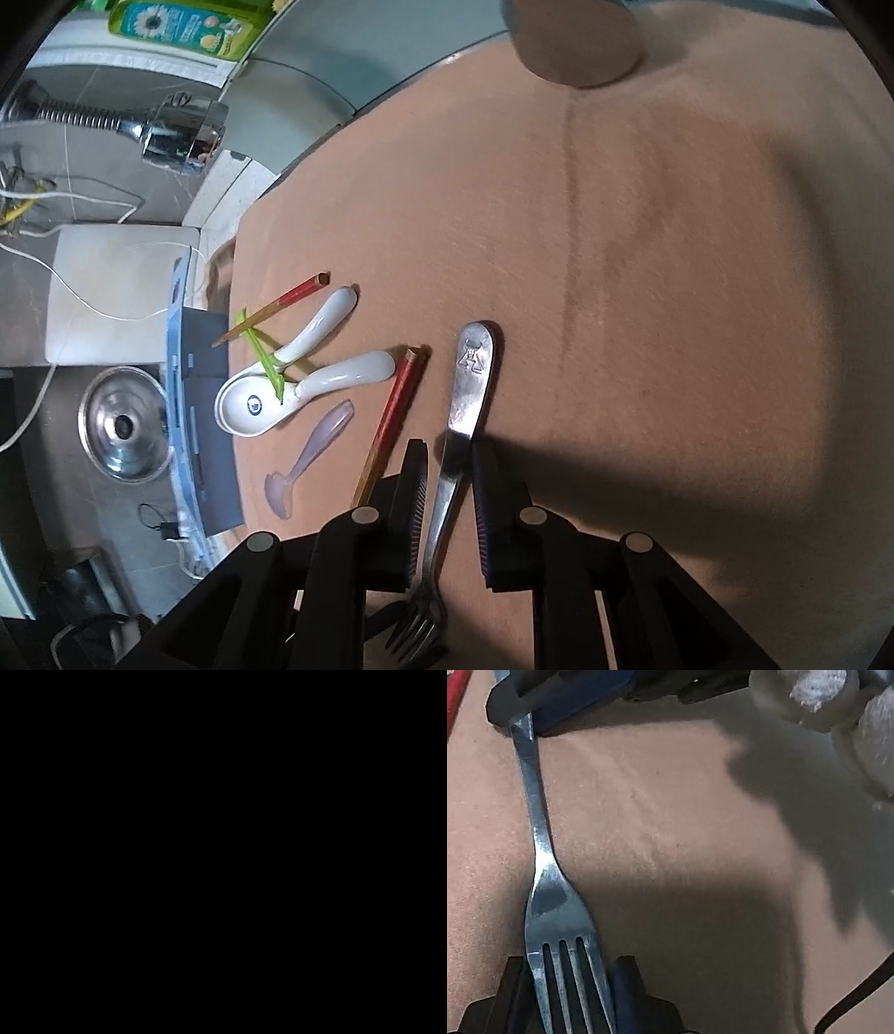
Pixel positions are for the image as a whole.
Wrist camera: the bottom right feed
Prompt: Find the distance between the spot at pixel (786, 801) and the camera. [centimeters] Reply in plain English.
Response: The depth is 19.7 centimetres.

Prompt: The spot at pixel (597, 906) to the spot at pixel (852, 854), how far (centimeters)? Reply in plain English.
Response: I'd say 15.1 centimetres.

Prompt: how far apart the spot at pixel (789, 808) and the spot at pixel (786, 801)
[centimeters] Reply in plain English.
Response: approx 0.4 centimetres

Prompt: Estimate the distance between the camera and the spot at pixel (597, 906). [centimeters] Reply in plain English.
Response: Maybe 13.4 centimetres.

